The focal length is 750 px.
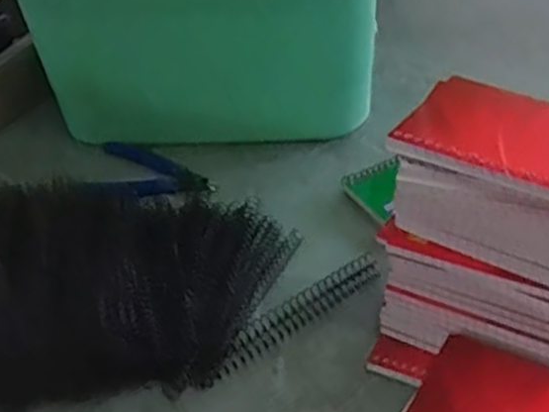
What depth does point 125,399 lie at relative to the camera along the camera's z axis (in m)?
0.490

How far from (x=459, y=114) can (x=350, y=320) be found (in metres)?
0.174

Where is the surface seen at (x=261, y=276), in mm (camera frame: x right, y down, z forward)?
(-9, 53, 557)

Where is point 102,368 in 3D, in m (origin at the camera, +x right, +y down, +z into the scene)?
(-0.113, 0.107, 0.502)

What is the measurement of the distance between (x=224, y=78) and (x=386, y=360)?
12.09 inches

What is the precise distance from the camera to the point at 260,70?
66.2 centimetres

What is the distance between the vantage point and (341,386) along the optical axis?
478 mm

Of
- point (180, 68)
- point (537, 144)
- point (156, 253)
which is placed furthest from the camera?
point (180, 68)

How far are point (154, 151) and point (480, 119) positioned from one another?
37.8 centimetres

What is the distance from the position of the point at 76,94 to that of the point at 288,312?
0.322m

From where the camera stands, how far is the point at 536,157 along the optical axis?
0.386 meters

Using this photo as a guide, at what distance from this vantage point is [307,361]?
498 mm

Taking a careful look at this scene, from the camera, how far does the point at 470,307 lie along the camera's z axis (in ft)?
1.468

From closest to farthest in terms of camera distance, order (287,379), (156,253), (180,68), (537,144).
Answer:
1. (537,144)
2. (287,379)
3. (156,253)
4. (180,68)

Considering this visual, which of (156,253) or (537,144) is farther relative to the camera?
(156,253)

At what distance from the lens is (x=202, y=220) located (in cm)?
59.2

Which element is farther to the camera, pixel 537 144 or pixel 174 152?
pixel 174 152

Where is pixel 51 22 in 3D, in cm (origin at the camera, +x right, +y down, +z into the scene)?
(-19.1, -15.8, 65.4)

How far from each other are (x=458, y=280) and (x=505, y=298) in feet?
0.097

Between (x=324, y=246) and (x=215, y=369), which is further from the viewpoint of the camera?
(x=324, y=246)

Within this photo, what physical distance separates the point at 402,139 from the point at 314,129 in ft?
0.994

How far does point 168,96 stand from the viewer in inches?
27.11

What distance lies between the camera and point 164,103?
69.5 cm
